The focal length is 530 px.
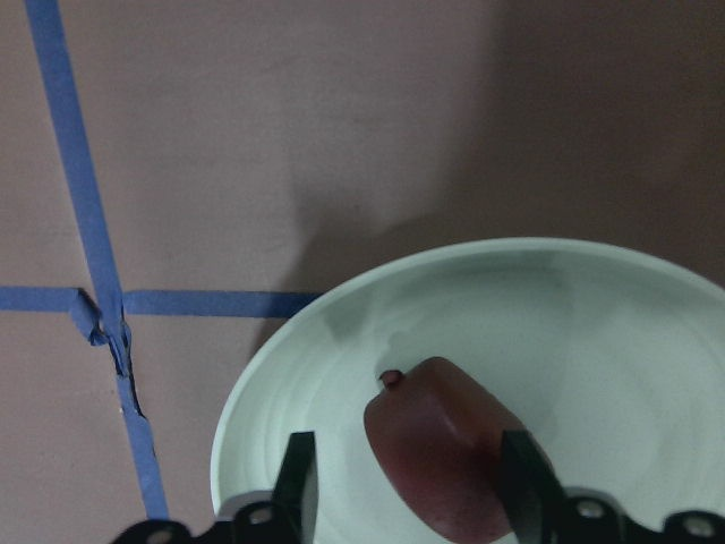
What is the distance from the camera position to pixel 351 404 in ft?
0.613

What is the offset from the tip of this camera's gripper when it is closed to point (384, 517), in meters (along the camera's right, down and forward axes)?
(-0.005, 0.039, 0.049)

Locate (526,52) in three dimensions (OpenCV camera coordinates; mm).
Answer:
(45, -62, 147)

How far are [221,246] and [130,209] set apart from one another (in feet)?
0.104

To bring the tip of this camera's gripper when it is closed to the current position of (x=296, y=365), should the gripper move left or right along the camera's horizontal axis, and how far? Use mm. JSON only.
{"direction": "left", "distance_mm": 35}

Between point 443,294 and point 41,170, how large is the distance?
0.136 metres

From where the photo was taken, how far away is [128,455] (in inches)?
8.50

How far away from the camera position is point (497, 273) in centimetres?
16.2

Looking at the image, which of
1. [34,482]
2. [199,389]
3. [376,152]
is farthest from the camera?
[34,482]

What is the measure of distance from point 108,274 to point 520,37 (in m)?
0.153

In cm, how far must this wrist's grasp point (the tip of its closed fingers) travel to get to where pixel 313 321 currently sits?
5.2

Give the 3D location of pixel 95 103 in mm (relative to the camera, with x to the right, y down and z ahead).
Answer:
(-83, -52, 160)

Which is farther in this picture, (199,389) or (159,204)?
(199,389)

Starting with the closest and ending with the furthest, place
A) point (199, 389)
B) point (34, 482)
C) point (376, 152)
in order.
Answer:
point (376, 152) → point (199, 389) → point (34, 482)

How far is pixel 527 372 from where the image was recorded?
18.0 cm

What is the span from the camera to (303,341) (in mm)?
170

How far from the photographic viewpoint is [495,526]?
15.5 cm

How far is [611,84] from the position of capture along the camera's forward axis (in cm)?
14.9

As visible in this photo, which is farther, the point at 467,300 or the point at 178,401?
the point at 178,401

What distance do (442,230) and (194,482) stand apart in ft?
0.487

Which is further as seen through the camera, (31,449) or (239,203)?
(31,449)

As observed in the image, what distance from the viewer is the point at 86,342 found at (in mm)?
195

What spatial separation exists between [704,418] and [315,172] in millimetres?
153

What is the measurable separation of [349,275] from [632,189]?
0.092 metres

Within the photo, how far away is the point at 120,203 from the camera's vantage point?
173 mm

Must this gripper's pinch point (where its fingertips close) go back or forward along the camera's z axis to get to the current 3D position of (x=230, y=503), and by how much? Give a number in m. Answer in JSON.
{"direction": "back", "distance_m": 0.032}

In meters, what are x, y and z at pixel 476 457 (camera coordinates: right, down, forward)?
(0.032, 0.052, 0.150)
